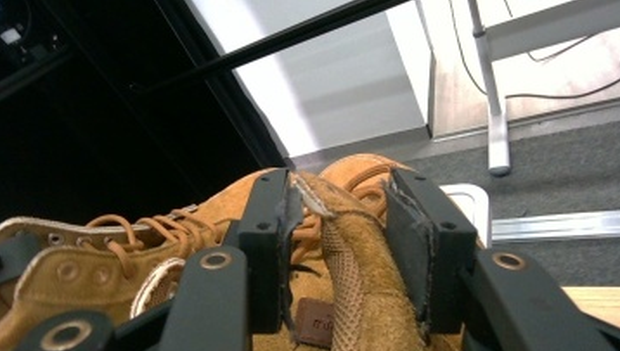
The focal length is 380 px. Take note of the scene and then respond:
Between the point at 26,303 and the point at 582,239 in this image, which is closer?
the point at 26,303

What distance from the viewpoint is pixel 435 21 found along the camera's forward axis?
7.204ft

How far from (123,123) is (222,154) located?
0.363m

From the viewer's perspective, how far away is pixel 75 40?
1.119m

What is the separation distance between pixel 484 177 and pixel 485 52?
47.1 cm

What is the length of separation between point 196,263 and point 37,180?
1267 mm

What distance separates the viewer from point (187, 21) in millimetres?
1280

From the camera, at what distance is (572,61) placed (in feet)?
5.425

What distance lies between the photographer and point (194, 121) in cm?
138.5

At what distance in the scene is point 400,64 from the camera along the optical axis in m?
1.527

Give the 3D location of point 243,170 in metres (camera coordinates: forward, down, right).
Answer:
(1.505, -0.021, -0.267)

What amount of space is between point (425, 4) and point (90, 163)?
1.899 metres

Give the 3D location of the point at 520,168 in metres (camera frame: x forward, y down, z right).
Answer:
(1.336, -0.024, 0.747)

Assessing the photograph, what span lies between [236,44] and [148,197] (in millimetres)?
705

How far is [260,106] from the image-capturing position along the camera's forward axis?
5.601ft

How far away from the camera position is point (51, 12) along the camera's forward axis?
1.069 meters

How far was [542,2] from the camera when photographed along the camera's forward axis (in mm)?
1557

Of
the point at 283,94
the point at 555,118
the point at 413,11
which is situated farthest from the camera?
the point at 413,11

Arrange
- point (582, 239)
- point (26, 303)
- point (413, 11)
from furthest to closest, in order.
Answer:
point (413, 11) > point (582, 239) > point (26, 303)

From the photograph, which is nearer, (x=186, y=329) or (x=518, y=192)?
(x=186, y=329)

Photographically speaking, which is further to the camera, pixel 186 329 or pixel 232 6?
pixel 232 6

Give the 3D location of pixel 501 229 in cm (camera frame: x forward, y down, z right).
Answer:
(118.3, 16.9, 60.1)

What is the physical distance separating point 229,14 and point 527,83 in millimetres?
1321
